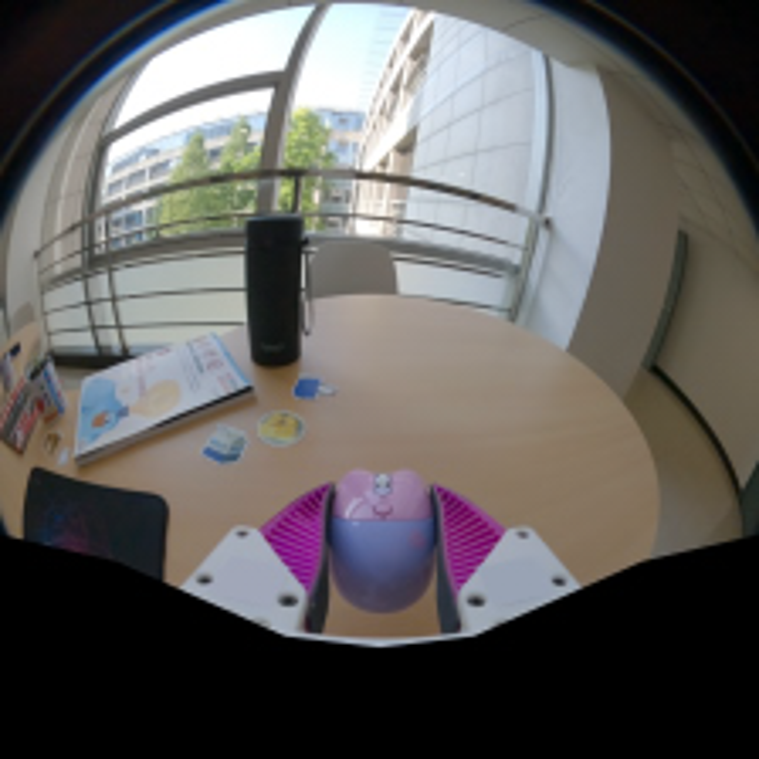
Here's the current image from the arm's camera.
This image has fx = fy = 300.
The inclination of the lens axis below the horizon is 33°.
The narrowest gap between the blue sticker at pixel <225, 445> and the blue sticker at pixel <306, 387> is 97 mm.
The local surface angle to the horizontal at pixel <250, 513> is 0°.
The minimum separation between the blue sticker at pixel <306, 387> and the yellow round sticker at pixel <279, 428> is 37 mm.
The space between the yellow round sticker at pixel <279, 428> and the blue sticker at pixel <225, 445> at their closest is 17 mm.
